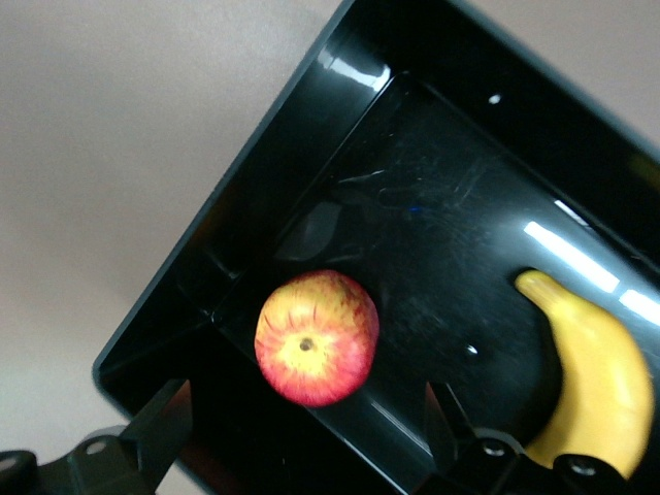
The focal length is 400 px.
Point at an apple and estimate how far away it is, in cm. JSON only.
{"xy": [318, 336], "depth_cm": 20.4}
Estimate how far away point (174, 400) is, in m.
0.135
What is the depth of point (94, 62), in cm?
28.9
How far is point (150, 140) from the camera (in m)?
0.288
